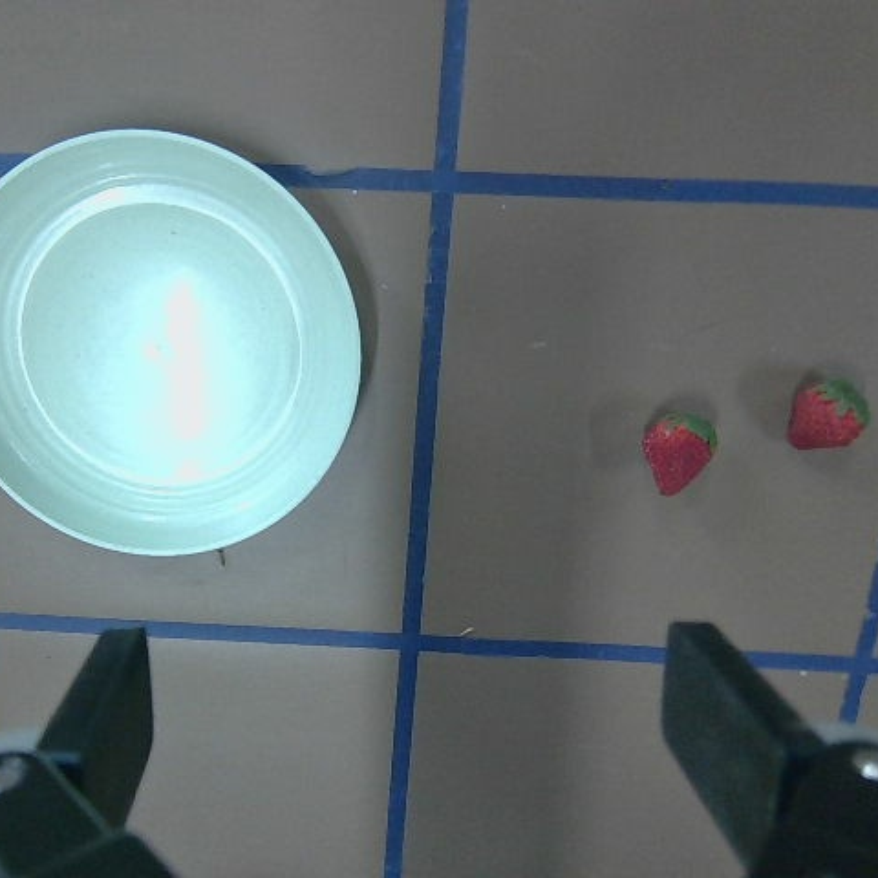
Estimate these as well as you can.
(1) Is the plump red strawberry seen at column 681, row 439 less than 200mm from the gripper's fingertips? Return a boolean.
Solution: false
